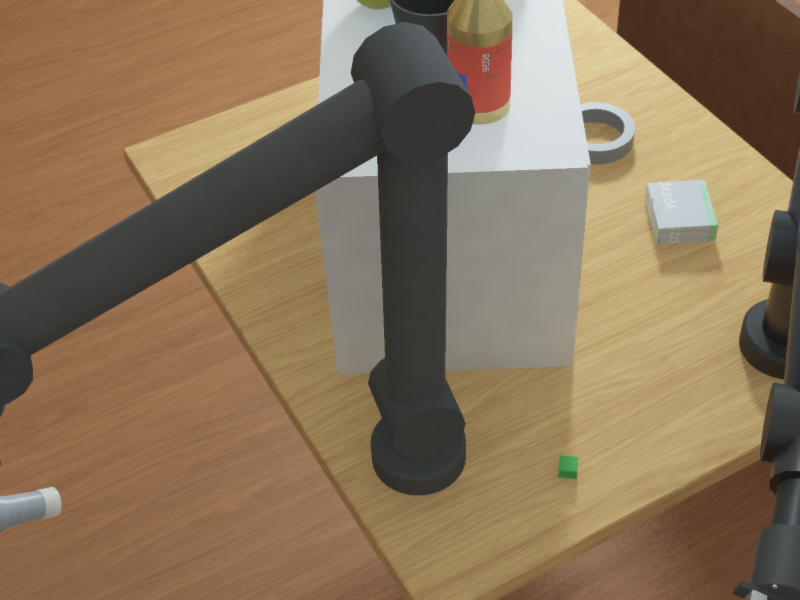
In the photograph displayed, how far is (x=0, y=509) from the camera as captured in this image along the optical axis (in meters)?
1.25

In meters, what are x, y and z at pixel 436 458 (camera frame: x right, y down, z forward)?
(0.039, 0.169, 1.364)

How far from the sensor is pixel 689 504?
210.0 centimetres

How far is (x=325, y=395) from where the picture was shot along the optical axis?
4.836 ft

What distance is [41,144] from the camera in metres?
2.81

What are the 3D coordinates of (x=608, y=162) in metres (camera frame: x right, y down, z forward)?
(0.281, -0.186, 1.726)

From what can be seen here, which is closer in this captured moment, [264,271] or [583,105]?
[264,271]

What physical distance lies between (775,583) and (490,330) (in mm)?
446

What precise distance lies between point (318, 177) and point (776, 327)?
63.9cm

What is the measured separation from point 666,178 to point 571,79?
0.39 metres

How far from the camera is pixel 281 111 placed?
1835 millimetres

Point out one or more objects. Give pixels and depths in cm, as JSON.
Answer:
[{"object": "box", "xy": [681, 212], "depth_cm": 161.4}]

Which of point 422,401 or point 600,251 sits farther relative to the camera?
point 600,251

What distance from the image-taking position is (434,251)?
1.14 meters

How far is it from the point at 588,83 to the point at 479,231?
23.79 inches

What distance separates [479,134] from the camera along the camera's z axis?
1.31m

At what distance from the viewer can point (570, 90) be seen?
1.35 m
